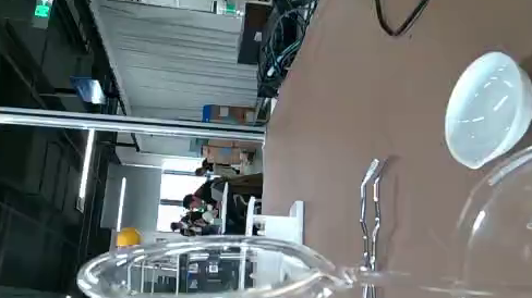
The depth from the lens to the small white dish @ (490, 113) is 25cm.
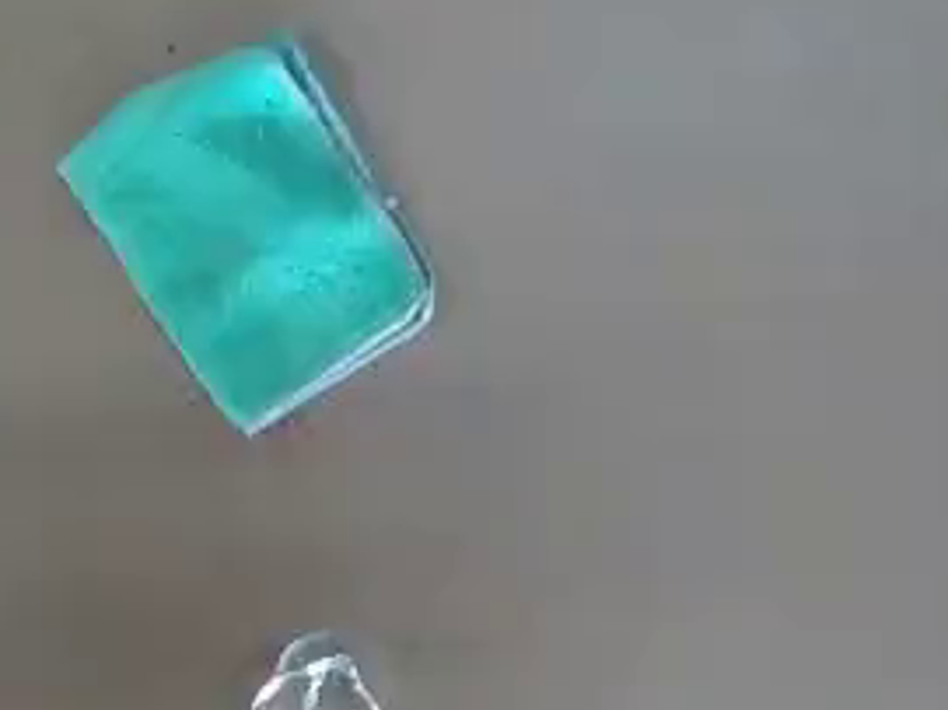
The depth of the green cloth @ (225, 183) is 58cm.
